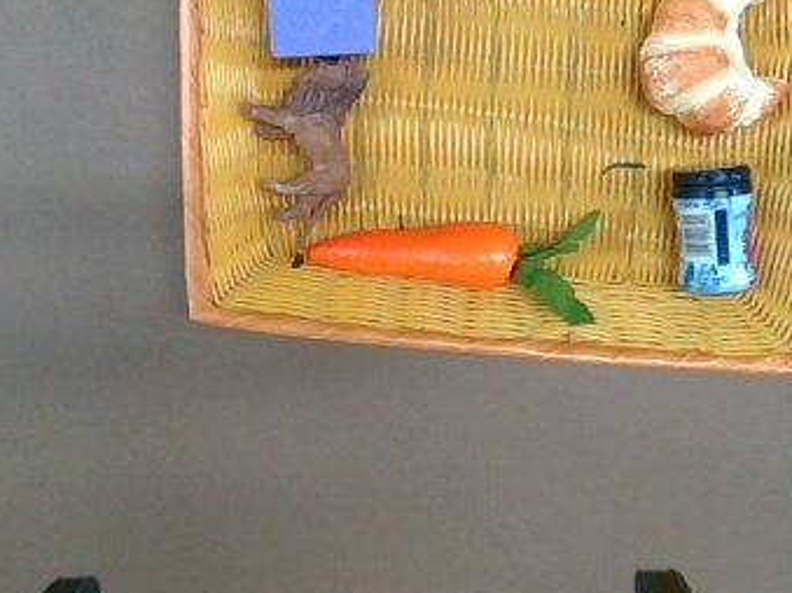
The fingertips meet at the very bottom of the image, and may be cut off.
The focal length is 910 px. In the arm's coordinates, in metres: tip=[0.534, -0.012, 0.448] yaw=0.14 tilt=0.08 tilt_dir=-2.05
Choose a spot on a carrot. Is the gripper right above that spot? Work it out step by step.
Carrot: at (482, 255)
Where the gripper would land: (441, 229)
Offset right in the picture ~ 0.025 m
Offset up in the picture ~ -0.015 m
Picture right, in the arm's axes = (cos(yaw), sin(yaw)) = (cos(0.14), sin(0.14)) = (0.990, 0.140)
Picture up, in the arm's axes = (-sin(yaw), cos(yaw)) = (-0.140, 0.990)
Move = offset right * picture right + offset up * picture up = 0.025 * (0.990, 0.140) + (-0.015) * (-0.140, 0.990) = (0.027, -0.011) m
Target = tip + move = (0.534, -0.012) + (0.027, -0.011) = (0.561, -0.023) m
Length of the move = sqrt(0.027**2 + (-0.011)**2) = 0.029 m
Lined up (within 0.02 m)? 0.029 >= 0.02, so no
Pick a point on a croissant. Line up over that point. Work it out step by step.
Croissant: at (699, 80)
Where the gripper would land: (441, 229)
Offset right in the picture ~ 0.154 m
Offset up in the picture ~ 0.092 m
Picture right, in the arm's axes = (cos(yaw), sin(yaw)) = (cos(0.14), sin(0.14)) = (0.990, 0.140)
Picture up, in the arm's axes = (-sin(yaw), cos(yaw)) = (-0.140, 0.990)
Move = offset right * picture right + offset up * picture up = 0.154 * (0.990, 0.140) + 0.092 * (-0.140, 0.990) = (0.140, 0.113) m
Target = tip + move = (0.534, -0.012) + (0.140, 0.113) = (0.674, 0.101) m
Length of the move = sqrt(0.140**2 + 0.113**2) = 0.180 m
Lined up already (within 0.02 m)? 0.180 >= 0.02, so no
